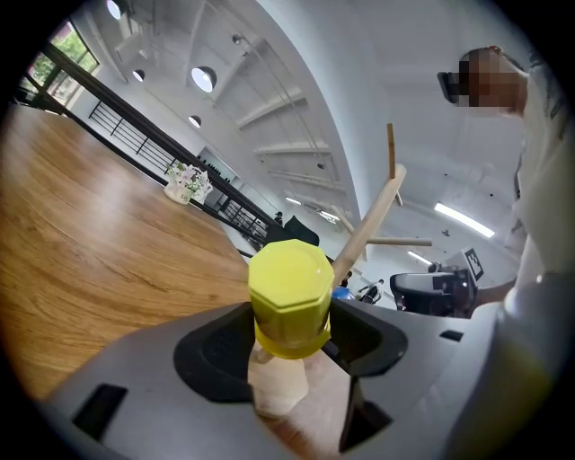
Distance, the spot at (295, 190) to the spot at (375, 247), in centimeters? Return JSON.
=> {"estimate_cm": 463.0}
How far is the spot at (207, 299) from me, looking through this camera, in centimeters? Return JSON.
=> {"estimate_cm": 19.0}
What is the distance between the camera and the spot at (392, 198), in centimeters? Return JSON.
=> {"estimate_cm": 14.7}
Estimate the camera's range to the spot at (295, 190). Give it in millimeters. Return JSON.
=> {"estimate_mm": 6863}
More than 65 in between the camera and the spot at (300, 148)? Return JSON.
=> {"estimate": true}
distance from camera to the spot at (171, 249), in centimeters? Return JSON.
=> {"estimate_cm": 22.4}
